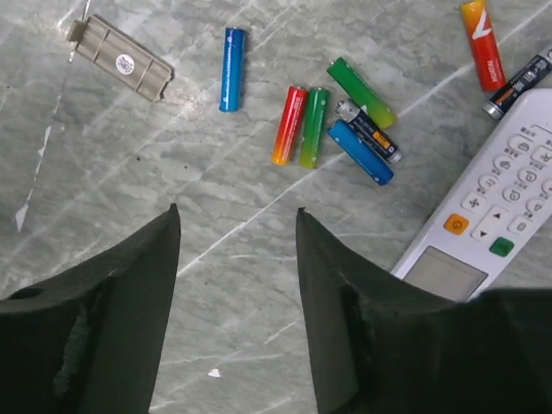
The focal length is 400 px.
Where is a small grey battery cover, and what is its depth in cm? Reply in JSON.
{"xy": [102, 43], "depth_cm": 22.5}
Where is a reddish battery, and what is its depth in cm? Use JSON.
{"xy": [478, 24], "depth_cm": 18.4}
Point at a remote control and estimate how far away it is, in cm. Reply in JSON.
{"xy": [514, 182], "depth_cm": 19.3}
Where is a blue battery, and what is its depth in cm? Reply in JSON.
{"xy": [235, 36], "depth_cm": 20.4}
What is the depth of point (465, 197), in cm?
20.0
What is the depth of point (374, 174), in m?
0.217
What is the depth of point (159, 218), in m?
0.135
